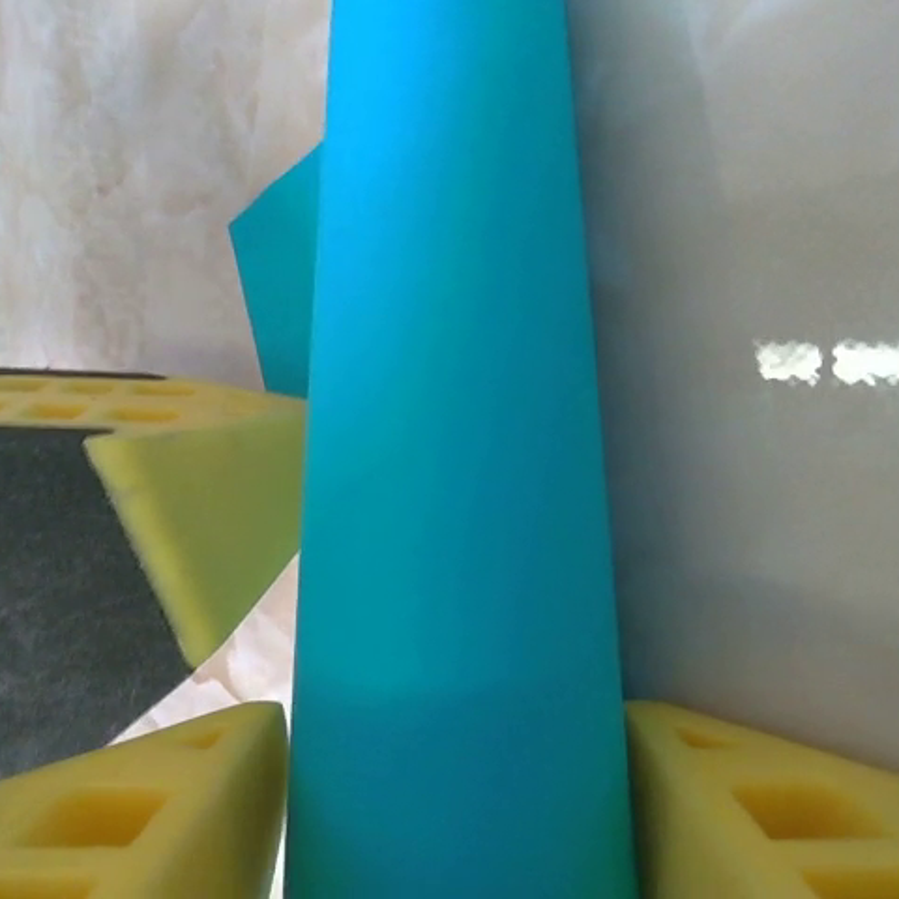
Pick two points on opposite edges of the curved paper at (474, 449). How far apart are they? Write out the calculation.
True size ≈ 3.0 cm
Edges: (308, 449), (602, 449)
Size in pixels = 602 - 308 = 294 px
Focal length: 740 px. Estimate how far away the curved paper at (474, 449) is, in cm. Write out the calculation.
Distance from the camera = focal length · true size / size in pixels = 740 · 3.0 / 294 = 7.6 cm
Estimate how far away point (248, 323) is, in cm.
14.2
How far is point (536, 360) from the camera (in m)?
0.073
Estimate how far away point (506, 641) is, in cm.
6.9
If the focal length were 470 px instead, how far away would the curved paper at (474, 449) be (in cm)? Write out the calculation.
Distance from the camera = focal length · true size / size in pixels = 470 · 3.0 / 294 = 4.8 cm
